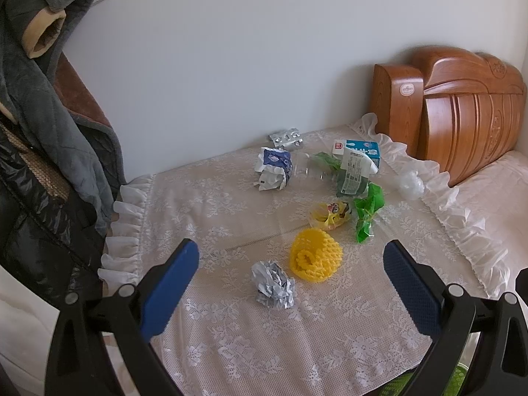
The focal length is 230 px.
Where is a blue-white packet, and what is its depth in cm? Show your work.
Position in the image: (275, 165)
Edges: (273, 148), (273, 188)
Apparent span = 188 - 148 = 40 px
Real span ~ 8.0 cm
Depth = focal length * real span / apparent span = 230 * 8.0 / 40 = 46.0 cm
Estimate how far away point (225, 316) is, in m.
0.286
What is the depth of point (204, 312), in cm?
29.0
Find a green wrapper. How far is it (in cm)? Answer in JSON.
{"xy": [367, 206], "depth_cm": 35.8}
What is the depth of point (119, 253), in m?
0.351
